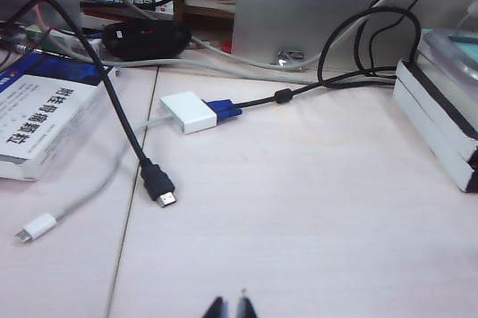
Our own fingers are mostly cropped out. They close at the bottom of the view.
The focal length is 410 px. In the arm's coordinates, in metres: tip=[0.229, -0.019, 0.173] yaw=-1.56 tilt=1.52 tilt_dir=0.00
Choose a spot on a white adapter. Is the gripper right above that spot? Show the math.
White adapter: pixel (189, 112)
Where the gripper would land: below the image
Gap right in the image ≈ -0.067 m
Gap up in the image ≈ 0.333 m
Image right, in the arm's axes = (cos(yaw), sin(yaw)) = (cos(-1.56), sin(-1.56)) = (0.011, -1.000)
Image up, in the arm's axes = (-sin(yaw), cos(yaw)) = (1.000, 0.011)
Move = gap right · image right + gap up · image up = -0.067 · (0.011, -1.000) + 0.333 · (1.000, 0.011) = (0.332, 0.071) m
Target = tip + move = (0.229, -0.019) + (0.332, 0.071) = (0.561, 0.052) m
Distance to move = √(0.332² + 0.071²) = 0.340 m
Lined up (within 0.02 m)? 0.340 ≥ 0.02, so no
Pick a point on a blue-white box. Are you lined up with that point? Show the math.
Blue-white box: pixel (33, 126)
Where the gripper would land: below the image
Gap right in the image ≈ -0.192 m
Gap up in the image ≈ 0.260 m
Image right, in the arm's axes = (cos(yaw), sin(yaw)) = (cos(-1.56), sin(-1.56)) = (0.011, -1.000)
Image up, in the arm's axes = (-sin(yaw), cos(yaw)) = (1.000, 0.011)
Move = gap right · image right + gap up · image up = -0.192 · (0.011, -1.000) + 0.260 · (1.000, 0.011) = (0.258, 0.195) m
Target = tip + move = (0.229, -0.019) + (0.258, 0.195) = (0.487, 0.176) m
Distance to move = √(0.258² + 0.195²) = 0.323 m
Lined up (within 0.02 m)? 0.323 ≥ 0.02, so no
